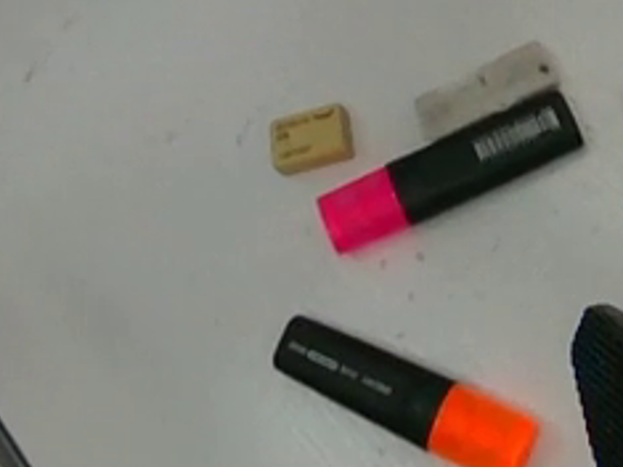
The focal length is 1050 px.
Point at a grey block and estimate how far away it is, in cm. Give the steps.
Position in the image: (481, 88)
Endpoints: (417, 119), (553, 58)
Size in the image = √((553 − 417)² + (119 − 58)²) = 149 px
Real size ≈ 5.7 cm
Distance from the camera = focal length × real size ÷ size in the image = 1050 × 5.7 ÷ 149 = 40.2 cm
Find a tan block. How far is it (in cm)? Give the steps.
Position in the image: (311, 141)
Endpoints: (272, 151), (351, 128)
Size in the image = √((351 − 272)² + (151 − 128)²) = 82 px
Real size ≈ 3.5 cm
Distance from the camera = focal length × real size ÷ size in the image = 1050 × 3.5 ÷ 82 = 44.8 cm
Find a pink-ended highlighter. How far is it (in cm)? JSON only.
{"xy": [446, 171], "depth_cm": 40.1}
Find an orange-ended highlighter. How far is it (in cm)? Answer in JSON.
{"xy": [404, 399], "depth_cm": 38.1}
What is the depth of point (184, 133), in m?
0.477
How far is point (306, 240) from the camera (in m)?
0.435
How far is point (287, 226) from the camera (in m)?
0.441
